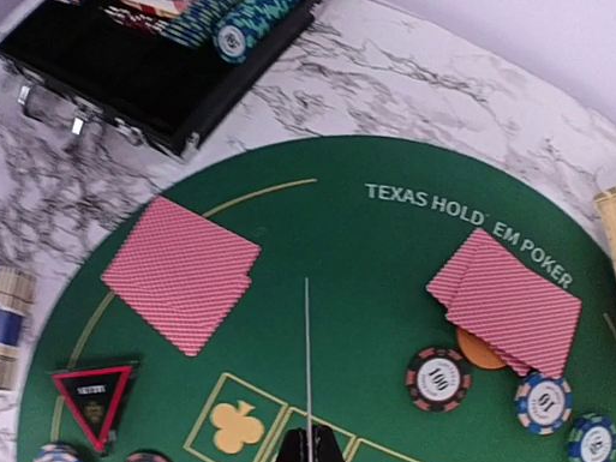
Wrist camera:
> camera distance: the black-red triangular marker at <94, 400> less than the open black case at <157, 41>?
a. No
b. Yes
b.
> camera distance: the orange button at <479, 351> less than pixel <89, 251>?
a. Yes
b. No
a.
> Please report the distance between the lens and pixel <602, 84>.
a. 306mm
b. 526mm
a.
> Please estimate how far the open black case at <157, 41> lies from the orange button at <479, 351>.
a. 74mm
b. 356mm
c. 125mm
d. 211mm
b.
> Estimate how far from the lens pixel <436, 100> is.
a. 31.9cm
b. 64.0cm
a.
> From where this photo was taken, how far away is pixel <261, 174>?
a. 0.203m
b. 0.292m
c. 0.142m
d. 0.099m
b.
